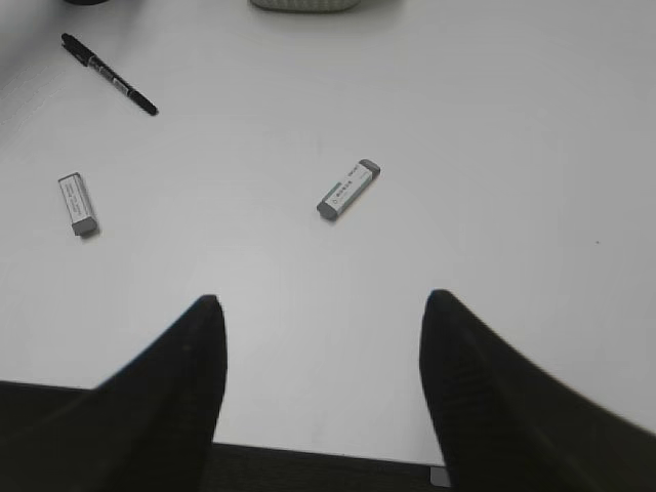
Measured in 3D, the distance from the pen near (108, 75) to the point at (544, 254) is 39.8 cm.
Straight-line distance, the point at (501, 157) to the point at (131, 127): 31.1 cm.
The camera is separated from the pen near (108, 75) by 45.7 cm.
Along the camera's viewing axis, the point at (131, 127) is 43.6 cm out.
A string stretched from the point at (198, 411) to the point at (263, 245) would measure 28.1 cm.
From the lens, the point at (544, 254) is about 36.2 cm away.
